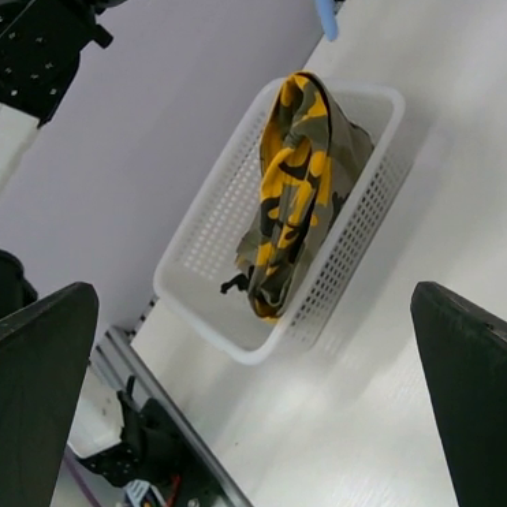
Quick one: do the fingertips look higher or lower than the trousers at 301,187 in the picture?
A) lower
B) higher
A
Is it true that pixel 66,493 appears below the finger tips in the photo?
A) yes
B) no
A
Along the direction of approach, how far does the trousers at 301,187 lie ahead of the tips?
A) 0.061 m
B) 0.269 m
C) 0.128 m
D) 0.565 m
B
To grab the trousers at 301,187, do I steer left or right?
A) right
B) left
A
